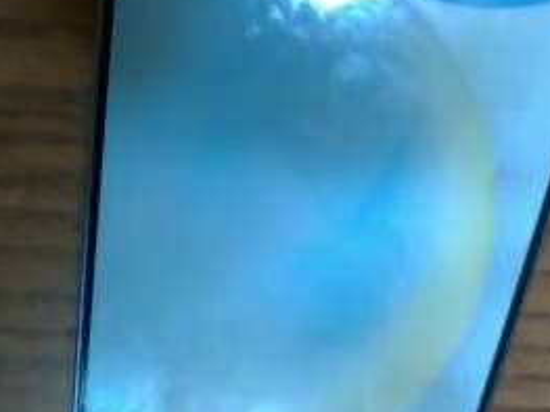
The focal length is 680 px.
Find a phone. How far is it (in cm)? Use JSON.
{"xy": [354, 40], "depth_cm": 9.8}
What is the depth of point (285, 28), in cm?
9.7
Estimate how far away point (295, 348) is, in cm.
11.7
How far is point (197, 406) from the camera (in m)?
0.121
